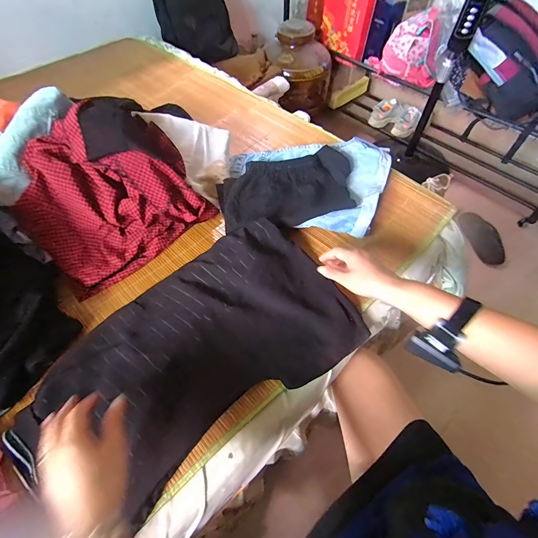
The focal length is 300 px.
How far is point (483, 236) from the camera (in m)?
1.205
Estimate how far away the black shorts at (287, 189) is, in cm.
62.3
